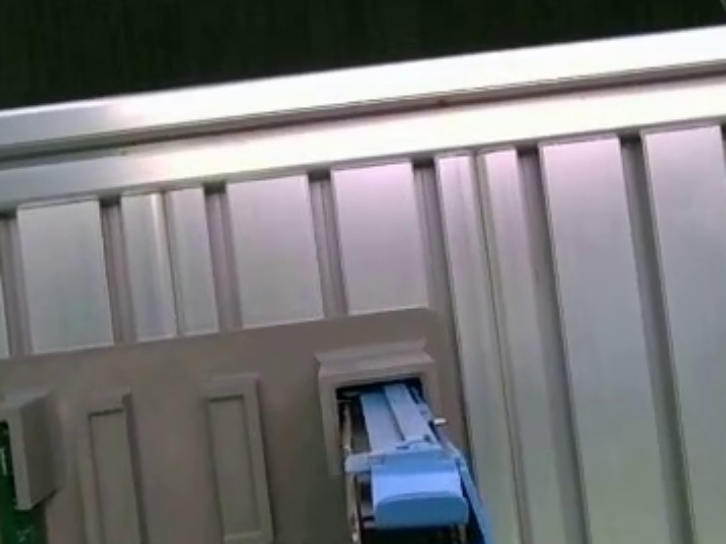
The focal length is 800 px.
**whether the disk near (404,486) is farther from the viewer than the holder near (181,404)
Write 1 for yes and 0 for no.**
0

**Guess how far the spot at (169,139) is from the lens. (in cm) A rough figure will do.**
I'd say 30cm.

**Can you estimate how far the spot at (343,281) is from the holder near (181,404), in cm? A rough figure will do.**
That's roughly 7cm.

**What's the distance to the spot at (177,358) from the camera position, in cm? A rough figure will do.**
Close to 29cm.

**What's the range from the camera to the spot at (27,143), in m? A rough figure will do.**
Looks like 0.30m.

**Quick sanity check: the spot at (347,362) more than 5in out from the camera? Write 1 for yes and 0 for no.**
1

